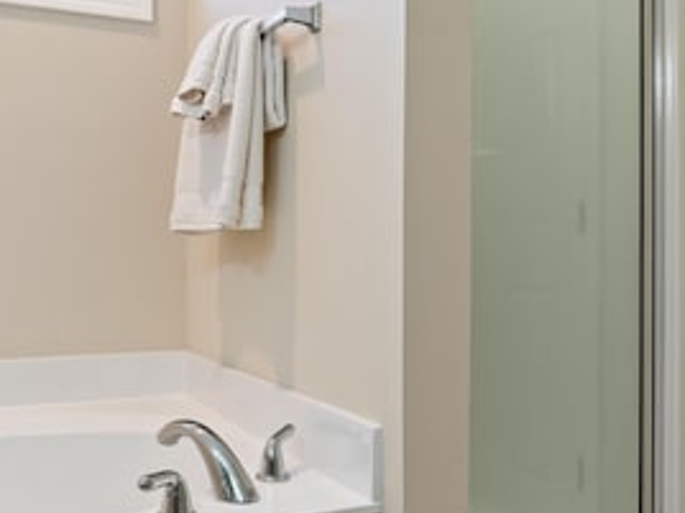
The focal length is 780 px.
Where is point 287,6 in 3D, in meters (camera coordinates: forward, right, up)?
(1.66, -0.12, 0.54)

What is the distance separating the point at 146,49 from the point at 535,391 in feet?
4.87

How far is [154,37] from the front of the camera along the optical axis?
7.39 feet

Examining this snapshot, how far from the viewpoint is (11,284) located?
2.06m

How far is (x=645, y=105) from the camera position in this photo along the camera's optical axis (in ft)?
7.08

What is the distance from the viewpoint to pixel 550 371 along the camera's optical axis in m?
2.24

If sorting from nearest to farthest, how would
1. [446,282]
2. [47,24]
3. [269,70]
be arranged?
[446,282]
[269,70]
[47,24]

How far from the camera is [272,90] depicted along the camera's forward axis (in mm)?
1669

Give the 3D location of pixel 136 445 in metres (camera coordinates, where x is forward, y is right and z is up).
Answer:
(1.89, -0.52, -0.47)

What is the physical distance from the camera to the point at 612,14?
2.18 meters

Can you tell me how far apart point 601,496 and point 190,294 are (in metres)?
1.27

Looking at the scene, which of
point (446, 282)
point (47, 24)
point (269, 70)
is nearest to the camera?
point (446, 282)

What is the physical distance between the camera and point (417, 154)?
1.34m

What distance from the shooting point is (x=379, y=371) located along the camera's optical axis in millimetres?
1380

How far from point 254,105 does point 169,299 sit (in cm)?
86

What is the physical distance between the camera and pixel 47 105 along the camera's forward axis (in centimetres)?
209

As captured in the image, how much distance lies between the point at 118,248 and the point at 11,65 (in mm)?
587

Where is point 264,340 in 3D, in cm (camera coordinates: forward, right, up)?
(182, -19, -20)

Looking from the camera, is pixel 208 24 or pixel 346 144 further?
pixel 208 24

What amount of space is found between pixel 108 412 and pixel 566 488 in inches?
49.7

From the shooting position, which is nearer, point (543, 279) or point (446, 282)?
point (446, 282)

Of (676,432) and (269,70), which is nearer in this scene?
(269,70)

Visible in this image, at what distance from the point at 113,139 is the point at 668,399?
1664 mm
